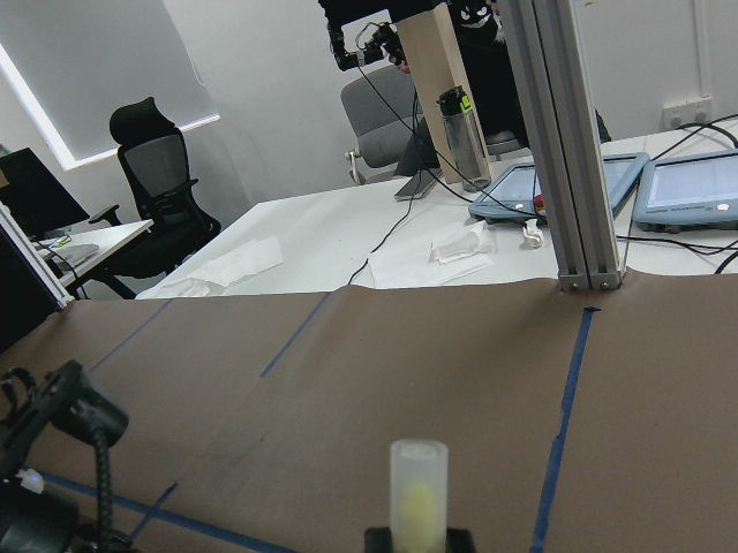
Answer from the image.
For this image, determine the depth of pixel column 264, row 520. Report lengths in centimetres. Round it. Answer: 51 centimetres.
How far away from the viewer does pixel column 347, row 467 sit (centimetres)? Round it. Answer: 53 centimetres.
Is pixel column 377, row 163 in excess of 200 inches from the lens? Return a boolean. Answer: False
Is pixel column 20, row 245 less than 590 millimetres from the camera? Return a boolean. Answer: False
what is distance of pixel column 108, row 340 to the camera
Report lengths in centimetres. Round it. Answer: 102 centimetres.
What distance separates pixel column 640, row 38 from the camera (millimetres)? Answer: 2078 millimetres.
